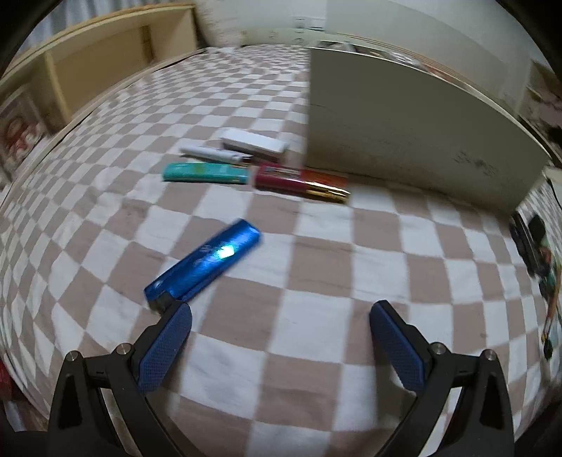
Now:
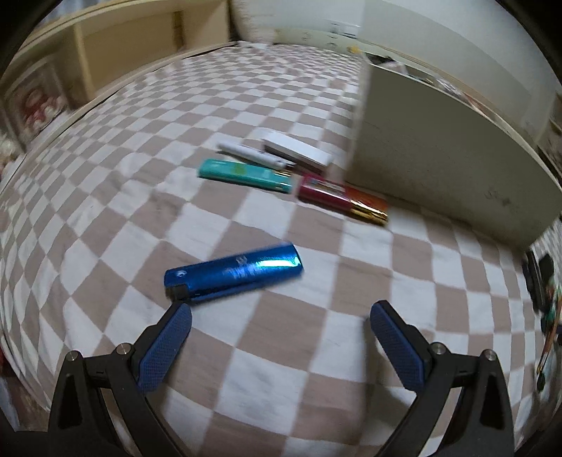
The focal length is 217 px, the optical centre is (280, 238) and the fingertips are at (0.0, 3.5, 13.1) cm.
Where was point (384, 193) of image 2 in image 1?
[347, 172]
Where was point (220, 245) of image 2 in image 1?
[181, 239]
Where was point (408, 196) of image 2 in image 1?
[372, 172]
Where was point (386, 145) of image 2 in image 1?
[339, 123]
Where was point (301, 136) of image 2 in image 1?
[261, 130]
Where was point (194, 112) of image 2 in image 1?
[161, 122]
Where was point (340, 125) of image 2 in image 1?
[302, 114]
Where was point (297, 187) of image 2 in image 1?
[254, 177]
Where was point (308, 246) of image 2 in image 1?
[263, 230]
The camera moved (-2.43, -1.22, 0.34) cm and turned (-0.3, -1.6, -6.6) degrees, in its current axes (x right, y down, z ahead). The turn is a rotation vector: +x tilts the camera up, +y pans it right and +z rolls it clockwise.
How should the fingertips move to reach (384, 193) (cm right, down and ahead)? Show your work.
Same point in image 1: (347, 172)
Lens distortion: too large to triangulate
Estimated depth ≈ 17.7 cm
Right of the camera ≈ 9.5 cm
Down from the camera ≈ -4.0 cm
Offset = (right, down, depth) - fingertips = (9.5, -4.0, 17.7) - (0.0, 3.5, 13.1) = (9.5, -7.5, 4.6) cm
If I closed now, would that point be between the fingertips? no
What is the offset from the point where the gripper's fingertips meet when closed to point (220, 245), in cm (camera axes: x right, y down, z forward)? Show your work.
Same point in image 1: (181, 239)
Lens distortion: too large to triangulate
Estimated depth ≈ 13.3 cm
Right of the camera = (x - centre x) * depth / focal length = (220 - 280) * 13.3 / 217 = -3.7 cm
Down from the camera = (y - centre y) * depth / focal length = (245 - 238) * 13.3 / 217 = 0.4 cm
Offset = (right, down, depth) - fingertips = (-3.7, 0.4, 13.3) - (0.0, 3.5, 13.1) = (-3.7, -3.1, 0.2) cm
If I closed now, would that point be between the fingertips? no
